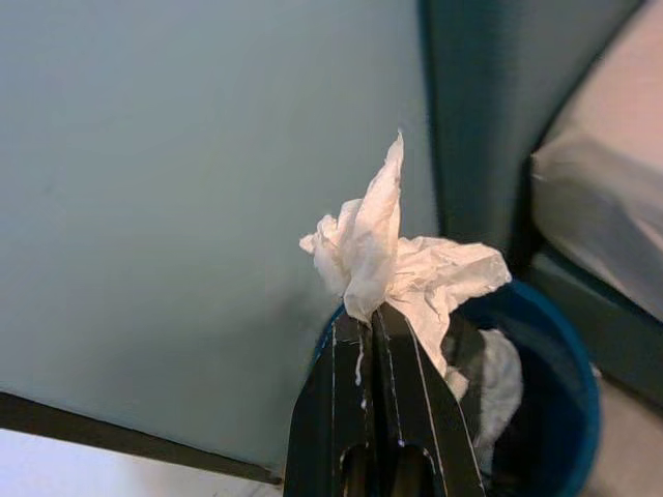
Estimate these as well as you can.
- How much further from the lens than the spot at (281, 21) is the spot at (416, 17) (centimetres)? Round it. Answer in a sentence.
- Taking the spot at (281, 21) as the reference, the spot at (416, 17) is farther away by 9 cm.
- How far does the camera sit from the spot at (416, 44) (centimetres)? Round it. Answer in a sentence.
- From where the picture was taken, the spot at (416, 44) is about 40 cm away.
- Say whether the spot at (299, 123) is located less than 60 cm from the camera that shot this. True or false?
- true
